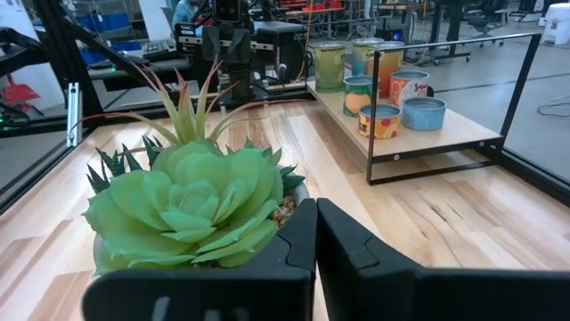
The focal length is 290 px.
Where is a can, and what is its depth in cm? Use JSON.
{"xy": [408, 81], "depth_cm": 49.4}
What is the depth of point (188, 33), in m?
0.524
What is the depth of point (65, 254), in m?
0.319
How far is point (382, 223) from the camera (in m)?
0.332
